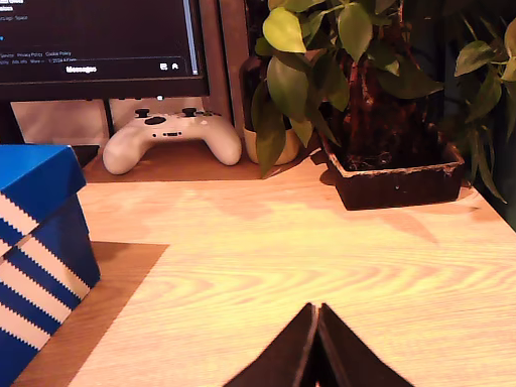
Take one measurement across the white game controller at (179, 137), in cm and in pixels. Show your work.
Physical span ≈ 14.9 cm
Endpoints: (106, 143), (235, 133)
Span in the image = sqrt((235 - 106)^2 + (143 - 133)^2) = 129 px
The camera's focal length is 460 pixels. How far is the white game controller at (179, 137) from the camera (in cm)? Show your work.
Distance from the camera = focal length * physical span / span in the image = 460 * 14.9 / 129 = 53.1 cm
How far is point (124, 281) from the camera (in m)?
0.369
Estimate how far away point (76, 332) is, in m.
0.322
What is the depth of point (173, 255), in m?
0.397
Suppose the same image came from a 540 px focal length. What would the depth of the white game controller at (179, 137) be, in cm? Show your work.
Distance from the camera = focal length * physical span / span in the image = 540 * 14.9 / 129 = 62.4 cm
